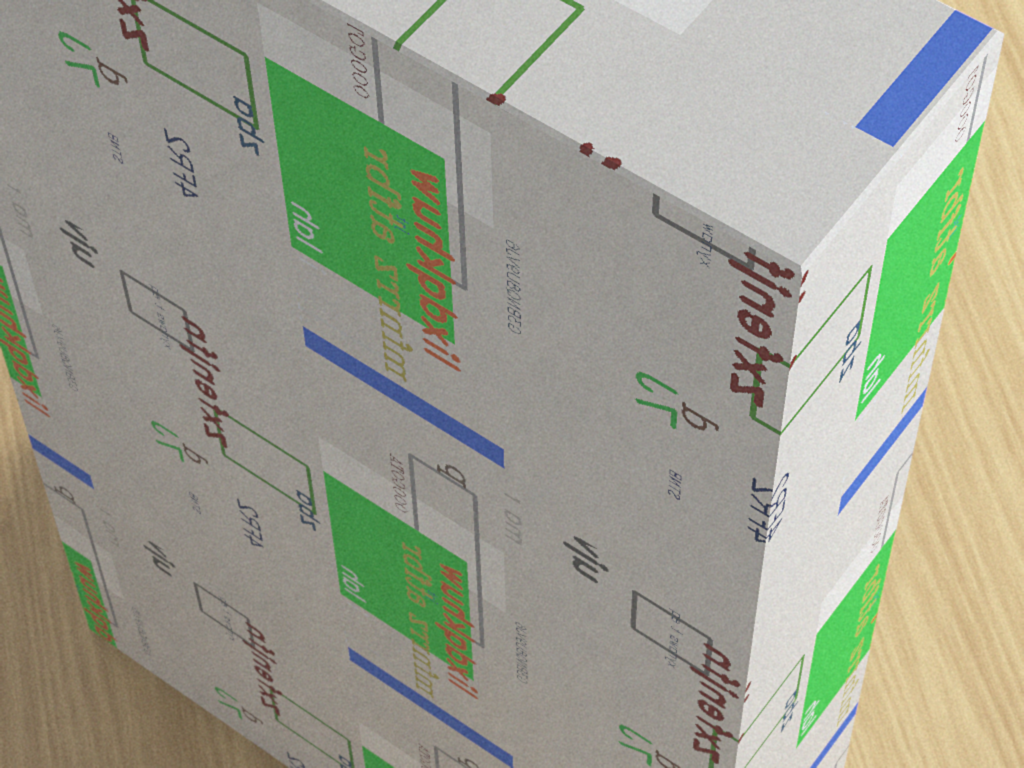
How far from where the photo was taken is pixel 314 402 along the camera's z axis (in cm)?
46.7

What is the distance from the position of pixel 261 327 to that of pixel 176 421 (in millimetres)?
65

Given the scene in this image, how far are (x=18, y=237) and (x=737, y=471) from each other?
0.179 metres

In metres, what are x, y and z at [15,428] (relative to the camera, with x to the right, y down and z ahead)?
(-0.137, 0.012, 0.692)

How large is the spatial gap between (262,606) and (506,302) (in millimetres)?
186

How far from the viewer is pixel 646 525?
1.373 feet

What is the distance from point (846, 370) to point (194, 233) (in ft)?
0.418

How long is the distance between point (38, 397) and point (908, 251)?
243mm

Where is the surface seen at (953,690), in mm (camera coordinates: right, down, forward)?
(113, 78, 642)

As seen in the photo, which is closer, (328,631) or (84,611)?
(328,631)

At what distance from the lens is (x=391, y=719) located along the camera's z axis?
1.840ft

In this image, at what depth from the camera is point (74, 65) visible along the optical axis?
431 millimetres

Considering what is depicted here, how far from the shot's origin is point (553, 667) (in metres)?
0.484

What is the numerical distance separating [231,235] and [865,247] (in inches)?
5.05

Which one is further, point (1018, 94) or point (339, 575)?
point (1018, 94)

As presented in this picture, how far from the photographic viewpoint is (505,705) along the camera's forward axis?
1.683 feet

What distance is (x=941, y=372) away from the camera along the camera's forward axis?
0.698 metres

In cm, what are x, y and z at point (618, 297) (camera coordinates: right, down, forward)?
(1.6, -1.3, 37.3)

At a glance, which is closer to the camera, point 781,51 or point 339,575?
point 781,51

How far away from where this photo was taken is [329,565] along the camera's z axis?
1.704 feet

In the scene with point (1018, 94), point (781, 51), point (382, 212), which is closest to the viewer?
point (781, 51)

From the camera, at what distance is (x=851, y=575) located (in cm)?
46.5

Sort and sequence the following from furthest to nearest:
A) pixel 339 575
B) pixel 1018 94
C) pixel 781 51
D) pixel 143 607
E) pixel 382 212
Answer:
pixel 1018 94
pixel 143 607
pixel 339 575
pixel 382 212
pixel 781 51
